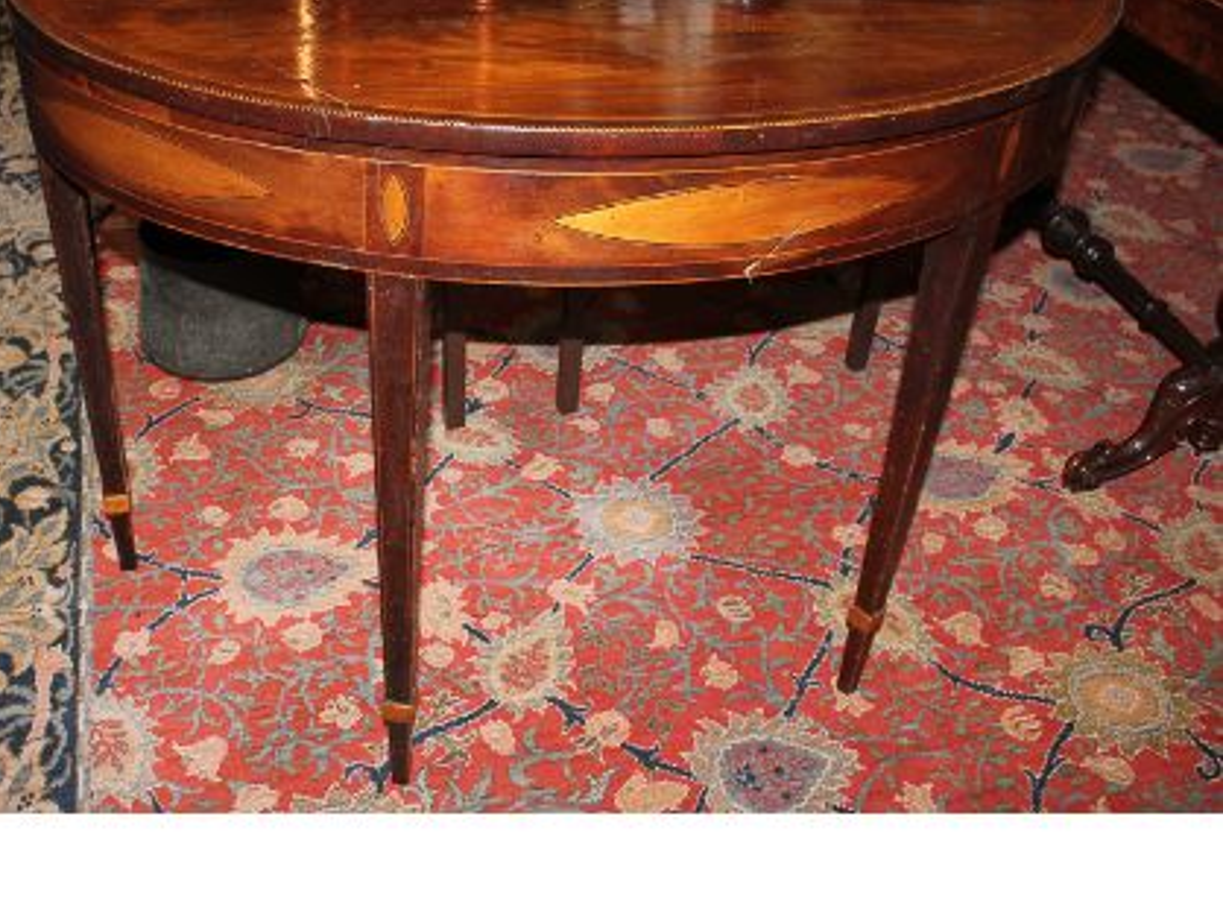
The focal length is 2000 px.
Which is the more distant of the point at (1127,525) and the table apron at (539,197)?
point at (1127,525)
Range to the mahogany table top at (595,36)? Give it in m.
2.03
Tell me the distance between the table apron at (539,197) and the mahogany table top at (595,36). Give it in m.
0.24
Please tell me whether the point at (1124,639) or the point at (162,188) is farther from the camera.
point at (1124,639)
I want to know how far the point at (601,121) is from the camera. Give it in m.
1.84
